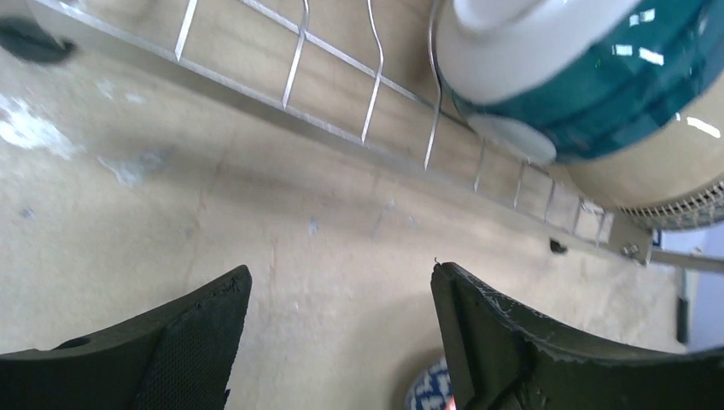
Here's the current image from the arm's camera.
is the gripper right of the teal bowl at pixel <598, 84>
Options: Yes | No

No

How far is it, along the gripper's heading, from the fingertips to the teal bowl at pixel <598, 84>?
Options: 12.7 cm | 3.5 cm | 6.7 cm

3.5 cm

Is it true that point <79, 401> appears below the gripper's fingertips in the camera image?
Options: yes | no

yes

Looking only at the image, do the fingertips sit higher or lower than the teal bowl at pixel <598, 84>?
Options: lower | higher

lower

